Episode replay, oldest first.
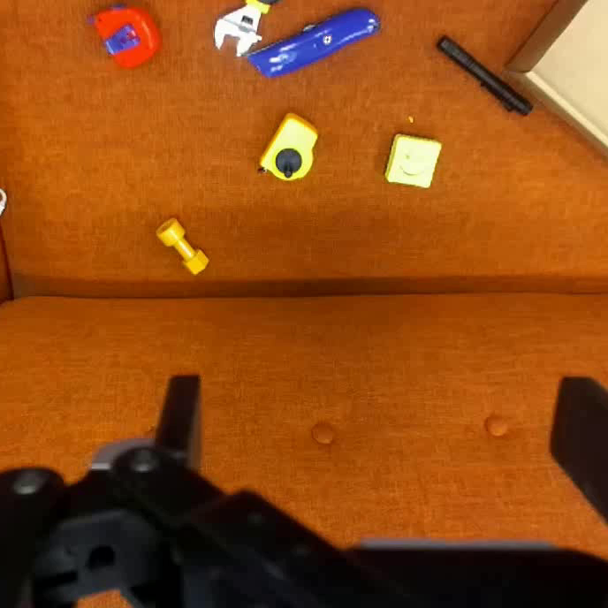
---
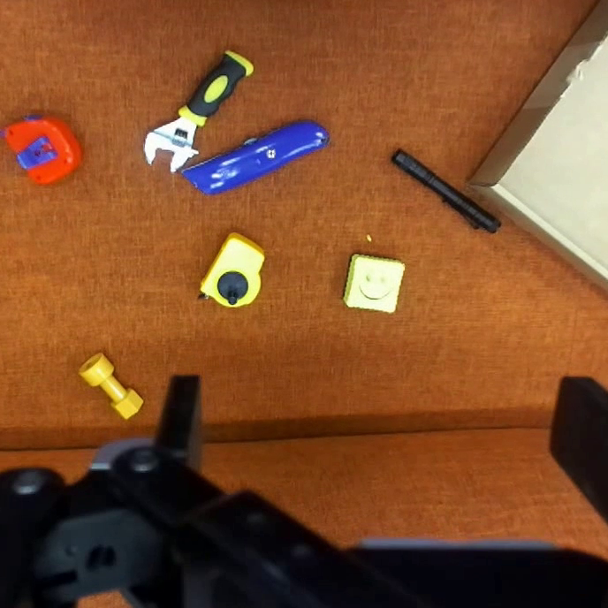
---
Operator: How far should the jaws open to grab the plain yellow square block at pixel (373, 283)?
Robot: 2.1 inches
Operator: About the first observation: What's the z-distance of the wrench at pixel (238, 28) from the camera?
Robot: 26.5 inches
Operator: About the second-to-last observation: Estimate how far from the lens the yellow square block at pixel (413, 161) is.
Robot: 28.7 inches
